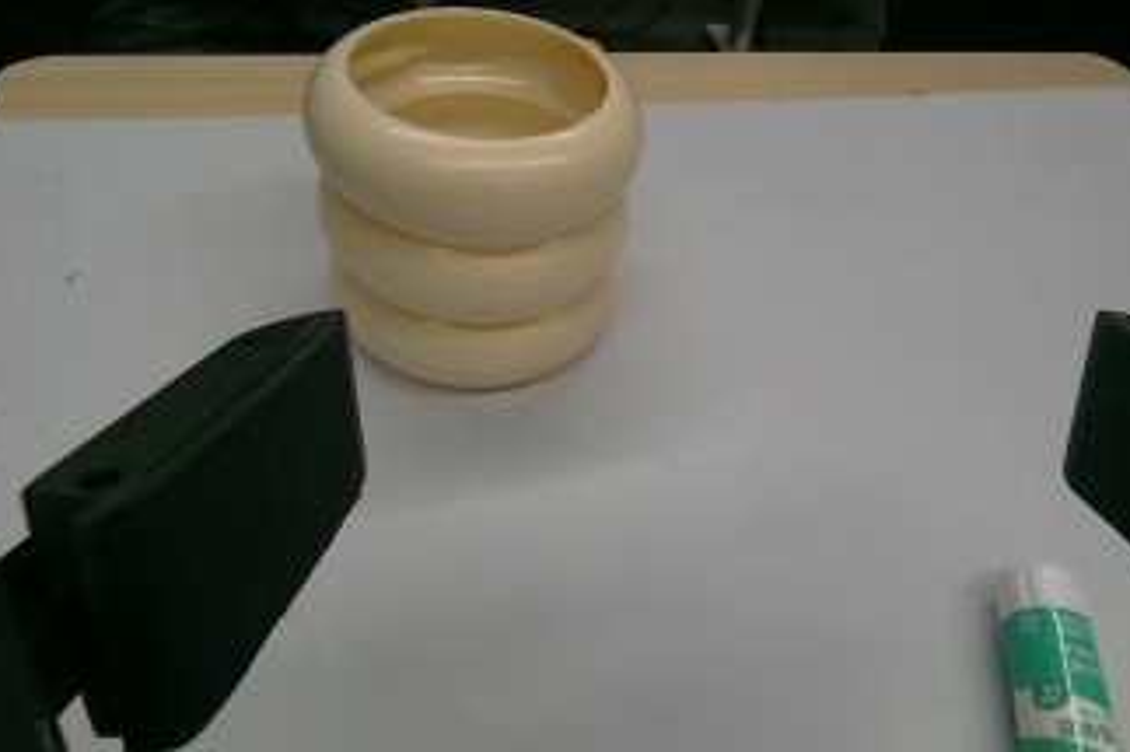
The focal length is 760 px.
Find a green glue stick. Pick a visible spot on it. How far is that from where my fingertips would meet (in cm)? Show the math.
Where the fingertips would meet: at (732, 346), depth ≈ 11.2 cm
Green glue stick: at (1054, 666), depth ≈ 21.1 cm
Forward = object depth - fingertip depth = 21.1 - 11.2 = 9.9 cm
Right of the fingertips ≈ 9.9 cm
Down from the fingertips ≈ 9.1 cm
Distance = √(forward² + right² + down²) = √(9.9² + 9.9² + 9.1²) = 16.7 cm
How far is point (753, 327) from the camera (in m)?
0.318
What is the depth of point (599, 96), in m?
0.249
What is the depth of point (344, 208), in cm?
22.1
